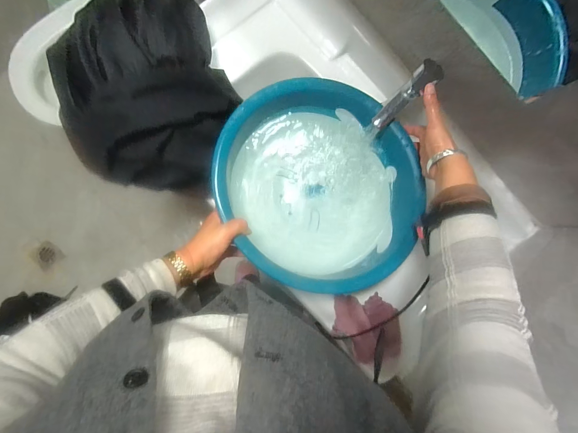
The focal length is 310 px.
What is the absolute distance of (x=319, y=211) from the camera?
63.7 cm

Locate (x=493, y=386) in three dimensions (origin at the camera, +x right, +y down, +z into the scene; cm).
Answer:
(16.3, 13.5, 24.9)

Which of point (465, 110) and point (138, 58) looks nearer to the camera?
point (138, 58)

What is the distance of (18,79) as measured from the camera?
89.5 centimetres

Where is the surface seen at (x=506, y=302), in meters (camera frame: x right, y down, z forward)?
(0.231, 0.091, 0.331)

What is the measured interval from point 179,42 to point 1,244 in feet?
3.71

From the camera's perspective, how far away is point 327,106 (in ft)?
1.96

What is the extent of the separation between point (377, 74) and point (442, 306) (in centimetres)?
51.5

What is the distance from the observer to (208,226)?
1.495 feet

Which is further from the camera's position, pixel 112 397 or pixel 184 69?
pixel 184 69

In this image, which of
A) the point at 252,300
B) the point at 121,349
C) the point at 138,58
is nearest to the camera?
the point at 121,349

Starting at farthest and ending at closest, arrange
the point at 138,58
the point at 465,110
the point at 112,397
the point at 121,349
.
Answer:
1. the point at 465,110
2. the point at 138,58
3. the point at 121,349
4. the point at 112,397

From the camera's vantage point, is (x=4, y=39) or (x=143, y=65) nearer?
(x=143, y=65)

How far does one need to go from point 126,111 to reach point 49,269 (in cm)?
110.5

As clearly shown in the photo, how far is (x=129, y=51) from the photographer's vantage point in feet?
1.56

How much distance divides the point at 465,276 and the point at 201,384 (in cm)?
29.9

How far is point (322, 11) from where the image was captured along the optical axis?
2.180ft

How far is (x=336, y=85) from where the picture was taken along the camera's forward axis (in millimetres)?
574

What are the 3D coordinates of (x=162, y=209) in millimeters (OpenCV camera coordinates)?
(-507, -26, 1253)

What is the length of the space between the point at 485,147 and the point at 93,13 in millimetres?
748

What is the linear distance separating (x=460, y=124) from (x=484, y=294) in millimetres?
438

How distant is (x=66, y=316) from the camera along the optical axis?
1.069 ft

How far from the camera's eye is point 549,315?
48.6 centimetres
